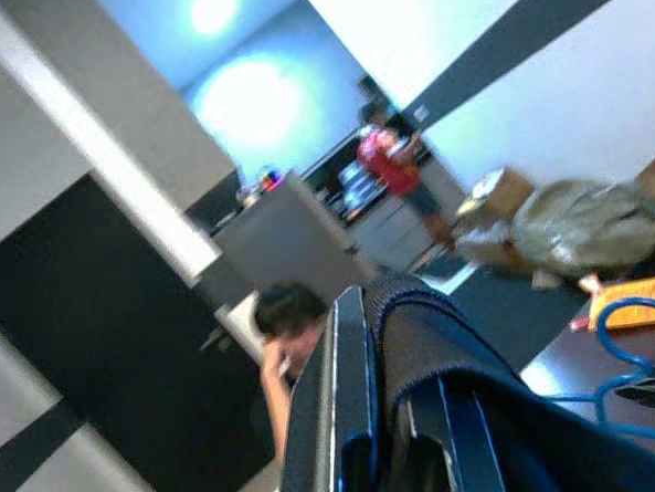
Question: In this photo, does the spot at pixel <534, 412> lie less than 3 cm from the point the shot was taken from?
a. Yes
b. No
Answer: b

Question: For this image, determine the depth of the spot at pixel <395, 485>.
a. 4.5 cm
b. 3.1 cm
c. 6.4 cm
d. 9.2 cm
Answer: c

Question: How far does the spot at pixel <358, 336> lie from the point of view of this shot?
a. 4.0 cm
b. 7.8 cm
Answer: b

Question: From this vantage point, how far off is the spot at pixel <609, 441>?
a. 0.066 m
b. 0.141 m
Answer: a

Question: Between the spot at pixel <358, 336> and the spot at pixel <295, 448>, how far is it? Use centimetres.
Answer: 2.0 cm.

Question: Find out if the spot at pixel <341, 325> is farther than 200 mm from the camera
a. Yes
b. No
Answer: b

